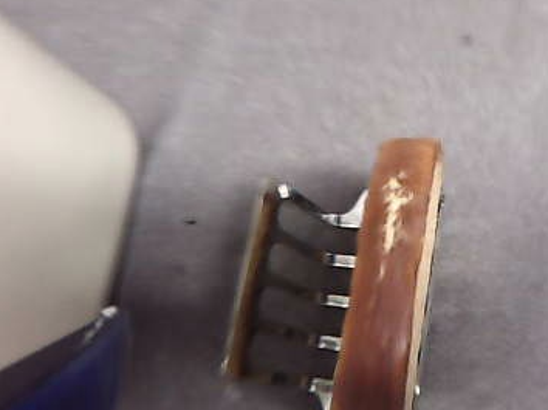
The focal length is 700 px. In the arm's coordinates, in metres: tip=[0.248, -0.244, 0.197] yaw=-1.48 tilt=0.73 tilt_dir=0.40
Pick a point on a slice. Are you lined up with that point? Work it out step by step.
Slice: pixel (387, 313)
Going straight down, the gripper lands at: (485, 385)
Offset right in the picture: about -0.009 m
Offset up in the picture: about 0.012 m
Picture right, in the arm's axes = (cos(yaw), sin(yaw)) = (cos(-1.48), sin(-1.48)) = (0.091, -0.996)
Picture up, in the arm's axes = (-sin(yaw), cos(yaw)) = (0.996, 0.091)
Move = offset right * picture right + offset up * picture up = -0.009 * (0.091, -0.996) + 0.012 * (0.996, 0.091) = (0.011, 0.010) m
Goal = tip + move = (0.248, -0.244) + (0.011, 0.010) = (0.259, -0.234) m
Length of the move = sqrt(0.011^2 + 0.010^2) = 0.015 m
Lined up (within 0.02 m)? 0.015 < 0.02, so yes
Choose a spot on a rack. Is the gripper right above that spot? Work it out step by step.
Rack: pixel (282, 296)
Going straight down, the gripper lands at: (485, 385)
Offset right in the picture: about -0.093 m
Offset up in the picture: about 0.043 m
Picture right, in the arm's axes = (cos(yaw), sin(yaw)) = (cos(-1.48), sin(-1.48)) = (0.091, -0.996)
Picture up, in the arm's axes = (-sin(yaw), cos(yaw)) = (0.996, 0.091)
Move = offset right * picture right + offset up * picture up = -0.093 * (0.091, -0.996) + 0.043 * (0.996, 0.091) = (0.034, 0.097) m
Goal = tip + move = (0.248, -0.244) + (0.034, 0.097) = (0.282, -0.147) m
Length of the move = sqrt(0.034^2 + 0.097^2) = 0.103 m
Lined up (within 0.02 m)? 0.103 >= 0.02, so no
